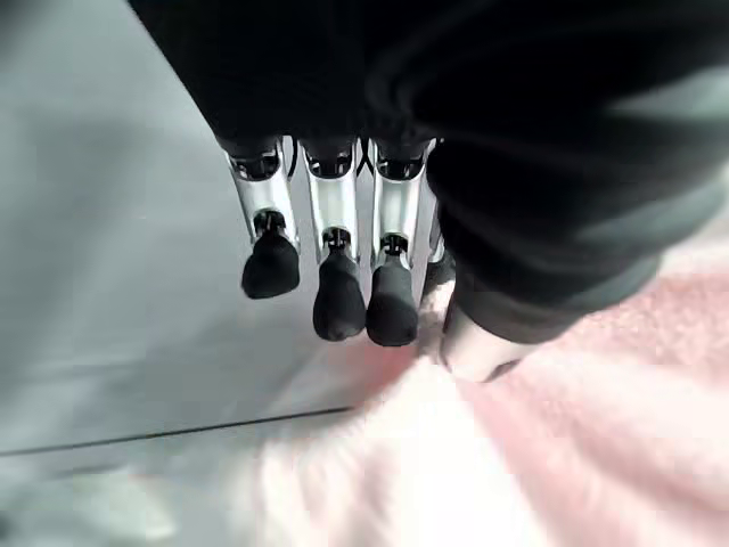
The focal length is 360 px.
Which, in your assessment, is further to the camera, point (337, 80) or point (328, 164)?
point (328, 164)

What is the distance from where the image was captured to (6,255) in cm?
26.6

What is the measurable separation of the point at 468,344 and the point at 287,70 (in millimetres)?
82

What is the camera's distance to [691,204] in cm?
5.0

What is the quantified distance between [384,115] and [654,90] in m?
0.042

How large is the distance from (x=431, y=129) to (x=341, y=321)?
0.258 feet

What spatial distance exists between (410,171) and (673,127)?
0.083 meters

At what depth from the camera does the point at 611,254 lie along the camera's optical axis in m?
0.056

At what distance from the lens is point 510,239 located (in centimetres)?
6.2

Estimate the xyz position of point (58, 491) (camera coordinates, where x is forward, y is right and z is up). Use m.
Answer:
(0.411, -0.365, -0.230)

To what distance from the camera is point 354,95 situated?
65 millimetres

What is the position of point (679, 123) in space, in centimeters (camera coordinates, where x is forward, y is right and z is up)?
(4.2, 3.6, 2.0)

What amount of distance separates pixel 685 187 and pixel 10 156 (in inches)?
13.18

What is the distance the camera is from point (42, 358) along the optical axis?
31.0 cm

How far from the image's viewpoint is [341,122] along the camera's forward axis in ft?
0.236

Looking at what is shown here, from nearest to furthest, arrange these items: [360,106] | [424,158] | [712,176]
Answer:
[712,176], [360,106], [424,158]

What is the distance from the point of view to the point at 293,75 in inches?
2.49

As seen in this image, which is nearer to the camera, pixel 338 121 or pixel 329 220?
pixel 338 121

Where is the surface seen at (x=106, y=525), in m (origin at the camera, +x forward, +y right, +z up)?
(0.418, -0.313, -0.273)

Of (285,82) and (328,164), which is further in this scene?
(328,164)

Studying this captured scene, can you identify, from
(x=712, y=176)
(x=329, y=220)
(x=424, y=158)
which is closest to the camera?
(x=712, y=176)

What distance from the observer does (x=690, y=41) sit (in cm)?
3.7
